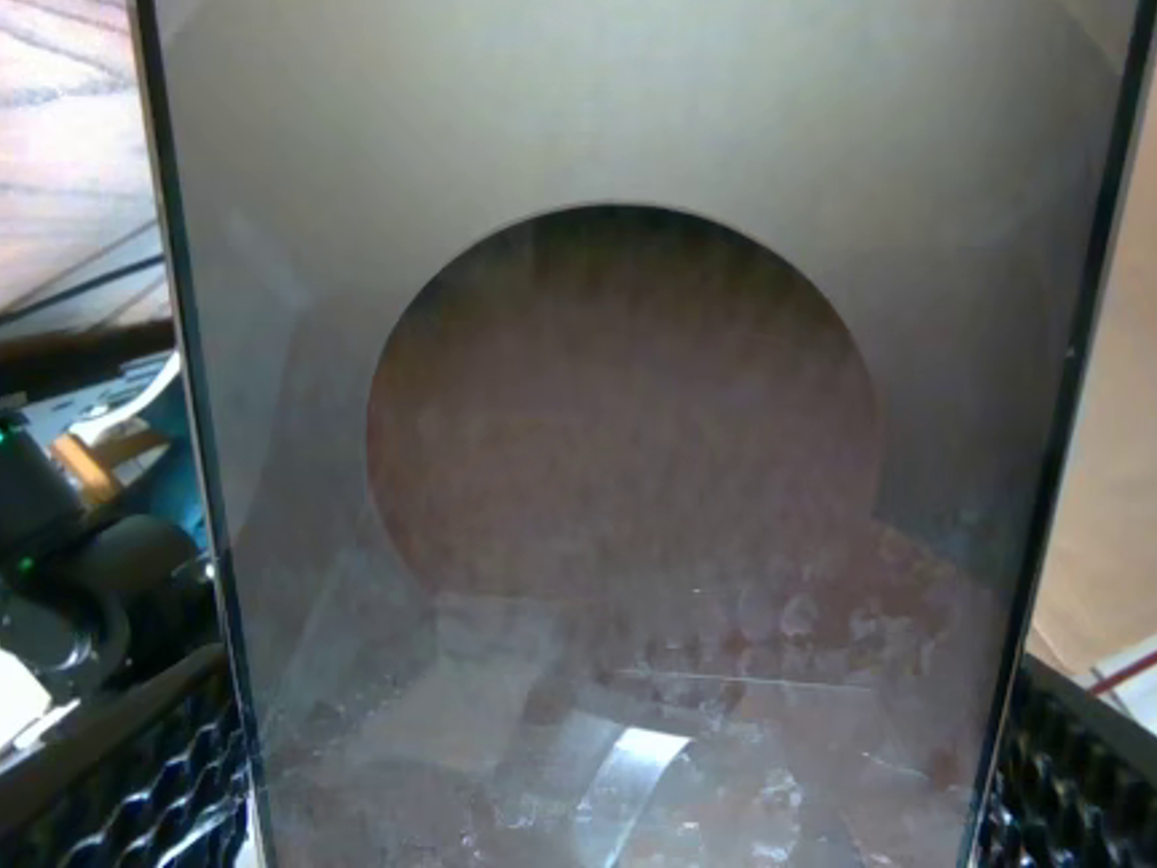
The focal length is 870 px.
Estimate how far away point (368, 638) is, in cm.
8.5
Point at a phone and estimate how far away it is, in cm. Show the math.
Pixel: (641, 175)
Endpoints: (188, 385), (1077, 385)
Apparent span = 1077 - 188 = 889 px
Actual span ≈ 8.0 cm
Depth = focal length × actual span / apparent span = 870 × 8.0 / 889 = 7.8 cm
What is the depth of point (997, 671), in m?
0.085
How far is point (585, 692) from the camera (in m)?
0.086
